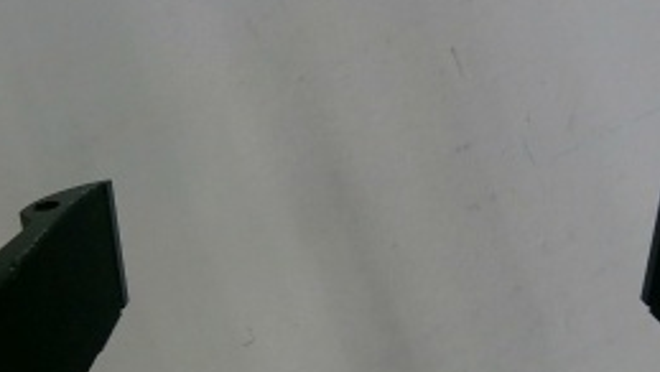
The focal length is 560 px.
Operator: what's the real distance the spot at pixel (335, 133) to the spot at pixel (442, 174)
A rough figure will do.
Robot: Just about 5 cm.
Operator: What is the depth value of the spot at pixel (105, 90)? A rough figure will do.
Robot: About 24 cm from the camera.
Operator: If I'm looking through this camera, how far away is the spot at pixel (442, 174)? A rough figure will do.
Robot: I'd estimate 25 cm.
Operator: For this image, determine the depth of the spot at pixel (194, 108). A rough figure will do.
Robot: Roughly 25 cm from the viewpoint.
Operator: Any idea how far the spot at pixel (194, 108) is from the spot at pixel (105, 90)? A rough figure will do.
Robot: 4 cm
